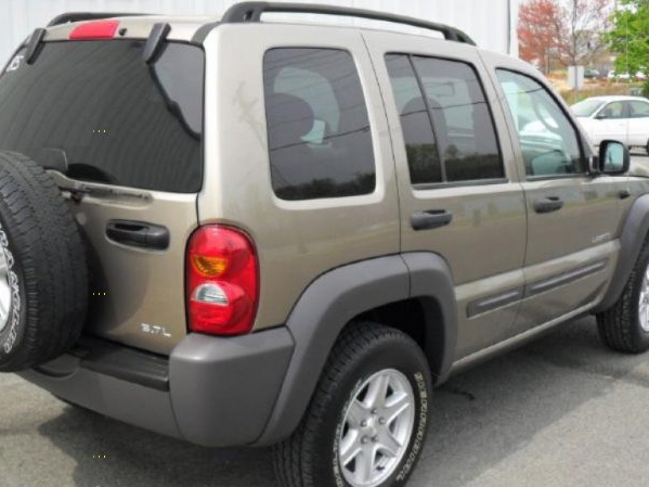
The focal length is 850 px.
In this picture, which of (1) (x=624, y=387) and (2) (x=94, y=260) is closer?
(2) (x=94, y=260)

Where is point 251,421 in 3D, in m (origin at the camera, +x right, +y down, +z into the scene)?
(-0.25, 0.60, 2.87)

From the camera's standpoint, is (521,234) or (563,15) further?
(563,15)

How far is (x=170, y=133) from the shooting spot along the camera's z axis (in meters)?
2.89

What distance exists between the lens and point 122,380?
2.93m

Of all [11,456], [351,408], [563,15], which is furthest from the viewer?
[563,15]

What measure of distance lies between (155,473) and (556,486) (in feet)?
5.69

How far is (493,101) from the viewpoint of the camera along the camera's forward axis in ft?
13.2

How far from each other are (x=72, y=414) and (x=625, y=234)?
3269 millimetres

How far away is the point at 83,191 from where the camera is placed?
3.07 meters

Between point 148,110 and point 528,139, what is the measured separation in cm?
209

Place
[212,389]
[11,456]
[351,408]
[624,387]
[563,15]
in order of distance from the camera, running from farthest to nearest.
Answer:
[563,15]
[624,387]
[11,456]
[351,408]
[212,389]

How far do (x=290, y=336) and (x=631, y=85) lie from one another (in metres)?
50.8

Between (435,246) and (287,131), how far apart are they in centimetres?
87

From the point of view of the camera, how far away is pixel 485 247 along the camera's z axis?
3816 mm

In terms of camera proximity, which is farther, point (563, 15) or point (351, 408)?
point (563, 15)

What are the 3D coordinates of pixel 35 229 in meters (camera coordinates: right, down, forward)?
(-0.97, -0.05, 2.82)

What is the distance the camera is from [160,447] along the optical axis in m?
3.96

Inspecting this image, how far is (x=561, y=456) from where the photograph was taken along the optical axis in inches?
155

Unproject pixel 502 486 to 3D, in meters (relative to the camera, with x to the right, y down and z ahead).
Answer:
(0.76, 1.04, 3.64)

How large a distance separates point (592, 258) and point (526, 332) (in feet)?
2.19

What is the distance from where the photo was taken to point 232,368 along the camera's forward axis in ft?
9.07

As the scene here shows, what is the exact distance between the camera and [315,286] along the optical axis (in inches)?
118
